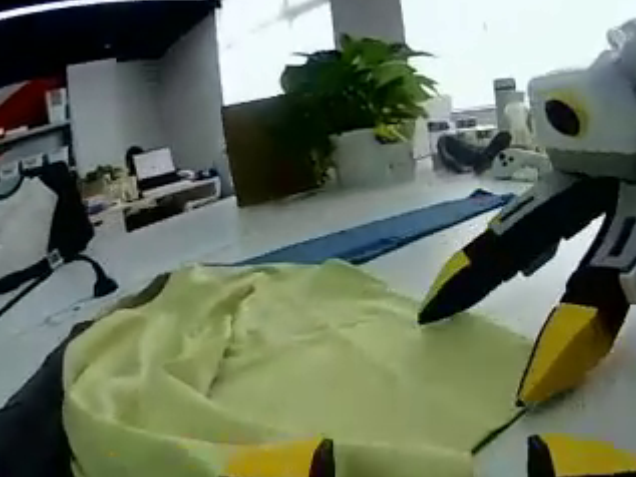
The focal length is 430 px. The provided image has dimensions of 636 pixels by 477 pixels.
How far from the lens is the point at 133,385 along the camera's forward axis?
0.22 meters

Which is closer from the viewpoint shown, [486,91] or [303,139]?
[303,139]

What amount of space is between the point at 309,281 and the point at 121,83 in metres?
5.56

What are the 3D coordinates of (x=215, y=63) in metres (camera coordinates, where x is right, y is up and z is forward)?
(-1.228, 1.897, 4.318)

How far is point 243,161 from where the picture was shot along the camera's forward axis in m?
1.03

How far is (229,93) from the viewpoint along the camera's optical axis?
424.5cm

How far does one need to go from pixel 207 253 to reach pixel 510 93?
32.89 inches

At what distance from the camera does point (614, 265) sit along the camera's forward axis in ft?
0.48

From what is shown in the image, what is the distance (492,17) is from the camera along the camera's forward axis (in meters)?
2.13

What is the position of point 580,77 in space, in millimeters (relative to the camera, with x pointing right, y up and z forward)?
(125, 83, 168)

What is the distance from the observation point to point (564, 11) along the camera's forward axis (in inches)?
70.78

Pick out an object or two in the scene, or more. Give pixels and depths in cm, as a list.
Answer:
- potted plant (358,97): 89.5 cm
- yellow garment (281,365): 24.2 cm

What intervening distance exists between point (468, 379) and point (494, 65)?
251.5 cm

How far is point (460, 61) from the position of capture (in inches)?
93.70

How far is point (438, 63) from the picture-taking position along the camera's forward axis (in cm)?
249.3

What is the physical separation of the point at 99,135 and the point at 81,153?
1.076ft

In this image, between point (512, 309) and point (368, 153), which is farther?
point (368, 153)

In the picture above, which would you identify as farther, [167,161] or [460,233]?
[167,161]
